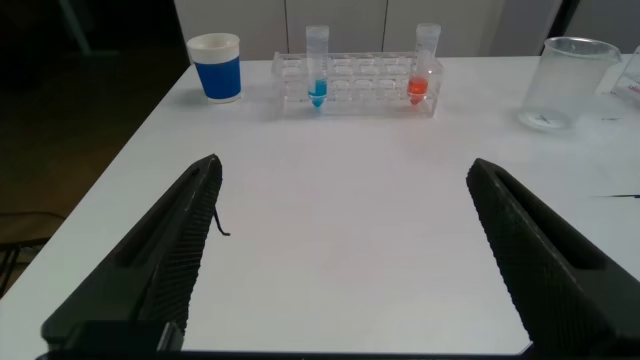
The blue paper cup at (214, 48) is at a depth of 0.461 metres.
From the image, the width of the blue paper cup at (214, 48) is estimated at 0.064 metres.
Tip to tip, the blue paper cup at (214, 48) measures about 0.108 metres.
